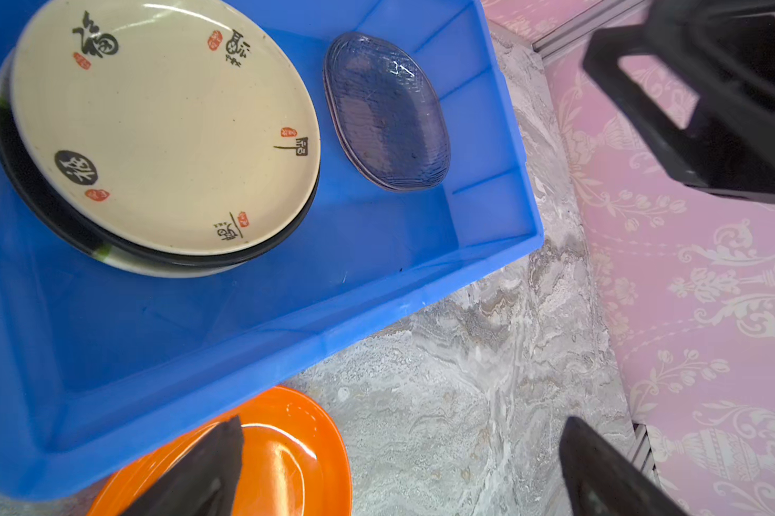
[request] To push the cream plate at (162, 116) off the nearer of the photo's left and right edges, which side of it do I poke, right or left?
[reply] right
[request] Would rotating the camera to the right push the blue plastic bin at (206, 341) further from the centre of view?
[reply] yes
